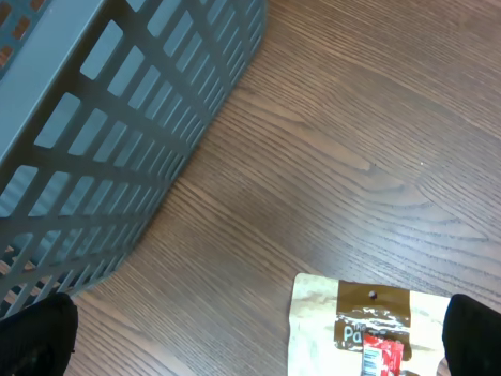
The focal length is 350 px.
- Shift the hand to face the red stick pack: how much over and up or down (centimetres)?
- 11.3 cm to the right / 19.7 cm down
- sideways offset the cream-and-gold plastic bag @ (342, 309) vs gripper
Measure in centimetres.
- 8.3 cm to the right
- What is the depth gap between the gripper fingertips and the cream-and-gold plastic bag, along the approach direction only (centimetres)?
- 18.2 cm
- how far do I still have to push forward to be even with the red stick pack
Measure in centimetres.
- 14.5 cm
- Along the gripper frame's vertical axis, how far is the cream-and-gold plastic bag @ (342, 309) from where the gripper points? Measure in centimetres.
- 17.9 cm down
